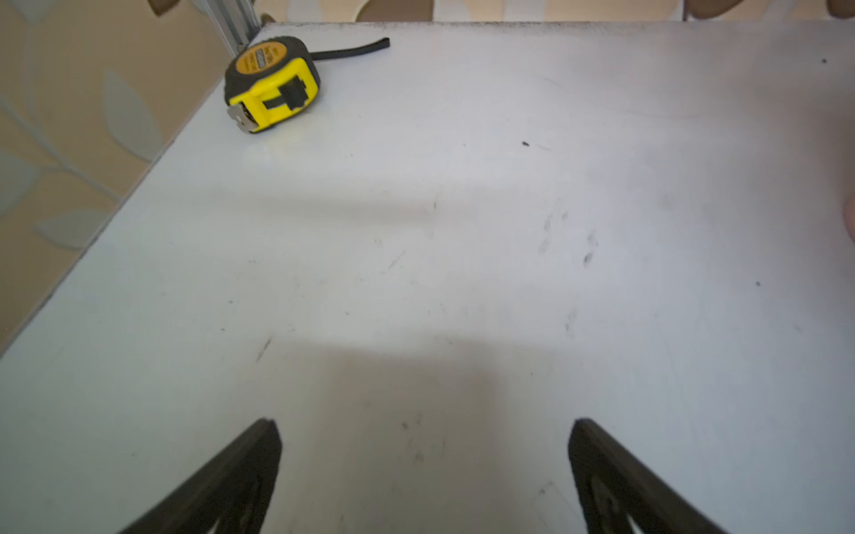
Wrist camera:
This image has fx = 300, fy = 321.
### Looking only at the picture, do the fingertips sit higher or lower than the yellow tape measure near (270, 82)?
Lower.

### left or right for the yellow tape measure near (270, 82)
Left.

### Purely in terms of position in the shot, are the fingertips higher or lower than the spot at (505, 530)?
Higher.

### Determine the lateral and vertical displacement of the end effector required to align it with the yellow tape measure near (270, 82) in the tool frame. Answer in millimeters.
Left 114 mm, up 102 mm.

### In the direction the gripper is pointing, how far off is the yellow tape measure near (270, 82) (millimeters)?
191 mm.

